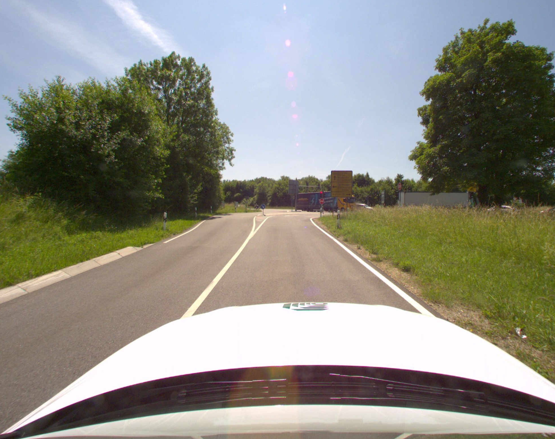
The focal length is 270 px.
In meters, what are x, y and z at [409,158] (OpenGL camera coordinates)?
(10.65, 4.85, -20.98)

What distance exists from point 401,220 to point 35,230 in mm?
14631

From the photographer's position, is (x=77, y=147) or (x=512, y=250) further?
(x=77, y=147)

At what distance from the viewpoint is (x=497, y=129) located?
15466 mm

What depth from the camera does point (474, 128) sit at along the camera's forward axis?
17139 millimetres

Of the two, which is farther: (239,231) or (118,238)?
(239,231)

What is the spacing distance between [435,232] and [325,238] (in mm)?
3988

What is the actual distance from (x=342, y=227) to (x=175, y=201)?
813 inches

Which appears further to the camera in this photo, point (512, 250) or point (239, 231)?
point (239, 231)

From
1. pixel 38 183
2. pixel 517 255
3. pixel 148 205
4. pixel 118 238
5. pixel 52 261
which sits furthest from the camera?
pixel 148 205

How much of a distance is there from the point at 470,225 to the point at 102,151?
16252 millimetres

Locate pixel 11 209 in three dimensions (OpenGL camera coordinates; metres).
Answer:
(-8.36, 0.35, -9.51)

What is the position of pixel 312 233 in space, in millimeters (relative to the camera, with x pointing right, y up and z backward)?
(1641, -622, -12638)

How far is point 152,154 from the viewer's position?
18.3 meters

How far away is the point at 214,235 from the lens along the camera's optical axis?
1284cm

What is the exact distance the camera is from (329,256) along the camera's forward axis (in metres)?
7.25

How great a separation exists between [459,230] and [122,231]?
46.6ft

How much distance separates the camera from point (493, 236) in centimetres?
722

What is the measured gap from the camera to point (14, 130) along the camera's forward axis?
13097 mm

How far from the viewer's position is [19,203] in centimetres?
1126

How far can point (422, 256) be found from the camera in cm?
708

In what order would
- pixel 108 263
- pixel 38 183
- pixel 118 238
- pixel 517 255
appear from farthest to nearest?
pixel 38 183, pixel 118 238, pixel 108 263, pixel 517 255

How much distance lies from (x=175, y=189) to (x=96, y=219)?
16.1m
